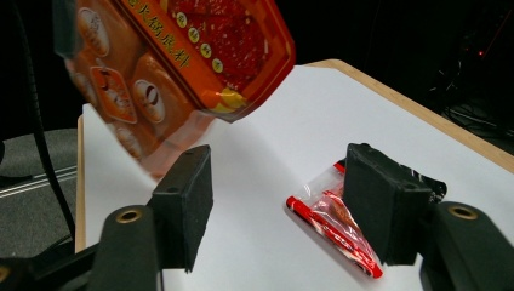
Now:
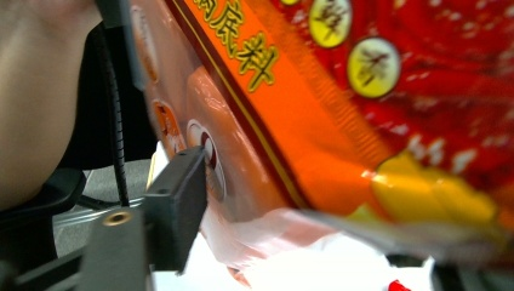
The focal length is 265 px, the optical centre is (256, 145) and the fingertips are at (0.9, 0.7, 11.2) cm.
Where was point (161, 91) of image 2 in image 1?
[108, 62]
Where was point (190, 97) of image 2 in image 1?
[141, 68]
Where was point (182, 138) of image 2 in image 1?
[127, 91]
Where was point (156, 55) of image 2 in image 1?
[108, 40]
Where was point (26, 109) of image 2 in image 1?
out of view
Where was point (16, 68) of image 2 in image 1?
out of view
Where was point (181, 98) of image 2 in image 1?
[129, 68]
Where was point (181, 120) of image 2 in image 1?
[127, 80]
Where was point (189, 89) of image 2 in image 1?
[140, 63]
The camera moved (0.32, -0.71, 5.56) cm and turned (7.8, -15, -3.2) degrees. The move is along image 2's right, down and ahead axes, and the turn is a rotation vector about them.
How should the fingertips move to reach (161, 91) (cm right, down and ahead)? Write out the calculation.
Match in image 1: (108, 62)
Lens distortion: small
Without the rotation = (108, 62) rotated by (-7.8, 15, 3.2) degrees = (195, 101)
Parallax in x = 195 − 161 = 34 px
Pixels from centre = 195 − 256 = -61 px
Depth = (focal length × move right − pixels from centre × move ahead) ÷ parallax = (265 × 0.32 − (-61) × 5.56) ÷ 34 = (84.8 − (-339.16)) ÷ 34 = 423.96 ÷ 34 = 12.5 cm
Right of the camera = (x − centre x) × depth ÷ focal length = (161 − 256) × 12.5 ÷ 265 = -4.5 cm
Down from the camera = (y − centre y) × depth ÷ focal length = (91 − 145) × 12.5 ÷ 265 = -2.5 cm
Offset = (right, down, depth) − fingertips = (-4.5, -2.5, 12.5) − (0.9, 0.7, 11.2) = (-5.4, -3.2, 1.3) cm
Between the fingers? no
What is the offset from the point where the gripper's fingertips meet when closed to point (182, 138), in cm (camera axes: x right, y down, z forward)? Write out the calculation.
Match in image 1: (127, 91)
Lens distortion: small
Without the rotation = (127, 91) rotated by (-7.8, 15, 3.2) degrees = (208, 126)
Parallax in x = 208 − 182 = 26 px
Pixels from centre = 208 − 256 = -48 px
Depth = (focal length × move right − pixels from centre × move ahead) ÷ parallax = (265 × 0.32 − (-48) × 5.56) ÷ 26 = (84.8 − (-266.88)) ÷ 26 = 351.68 ÷ 26 = 13.5 cm
Right of the camera = (x − centre x) × depth ÷ focal length = (182 − 256) × 13.5 ÷ 265 = -3.8 cm
Down from the camera = (y − centre y) × depth ÷ focal length = (138 − 145) × 13.5 ÷ 265 = -0.4 cm
Offset = (right, down, depth) − fingertips = (-3.8, -0.4, 13.5) − (0.9, 0.7, 11.2) = (-4.7, -1.1, 2.3) cm
Between the fingers? no
